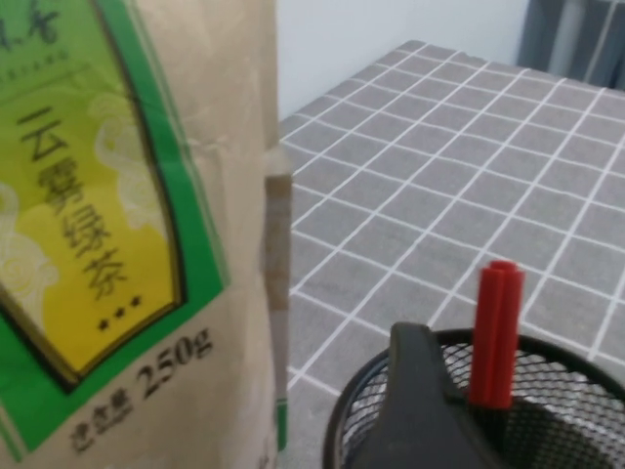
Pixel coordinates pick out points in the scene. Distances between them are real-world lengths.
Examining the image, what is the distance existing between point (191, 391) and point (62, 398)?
35 mm

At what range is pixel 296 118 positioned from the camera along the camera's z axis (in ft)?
1.714

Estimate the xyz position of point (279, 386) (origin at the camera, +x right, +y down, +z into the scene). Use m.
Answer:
(-0.011, 0.057, 0.233)

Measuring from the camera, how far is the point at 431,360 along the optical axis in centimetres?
9.3

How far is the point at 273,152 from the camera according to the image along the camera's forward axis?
17.7 centimetres

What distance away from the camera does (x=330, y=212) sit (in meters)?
0.406

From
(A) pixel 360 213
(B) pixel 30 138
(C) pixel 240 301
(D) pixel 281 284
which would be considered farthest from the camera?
(A) pixel 360 213

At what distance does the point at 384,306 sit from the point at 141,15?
245 mm

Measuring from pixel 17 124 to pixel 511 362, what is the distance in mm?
135

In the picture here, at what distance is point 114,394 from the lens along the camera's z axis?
0.120 metres

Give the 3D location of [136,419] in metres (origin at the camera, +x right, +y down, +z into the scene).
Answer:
(-0.036, 0.038, 0.127)

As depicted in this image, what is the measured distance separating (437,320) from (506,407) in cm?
15.6

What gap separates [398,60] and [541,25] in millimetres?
597

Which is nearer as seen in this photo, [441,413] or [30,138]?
[441,413]

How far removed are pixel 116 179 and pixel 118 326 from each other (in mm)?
29

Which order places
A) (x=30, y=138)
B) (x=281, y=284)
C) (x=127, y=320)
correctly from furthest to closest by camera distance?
(x=281, y=284)
(x=127, y=320)
(x=30, y=138)

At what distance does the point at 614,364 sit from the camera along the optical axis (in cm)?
29.5

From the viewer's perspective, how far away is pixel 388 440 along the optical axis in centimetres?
6.7

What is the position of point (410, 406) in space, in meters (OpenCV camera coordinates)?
(0.014, 0.021, 0.077)

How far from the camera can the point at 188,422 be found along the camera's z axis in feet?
0.466

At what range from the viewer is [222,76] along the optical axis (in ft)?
0.441

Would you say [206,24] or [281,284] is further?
[281,284]

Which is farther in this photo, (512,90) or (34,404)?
(512,90)
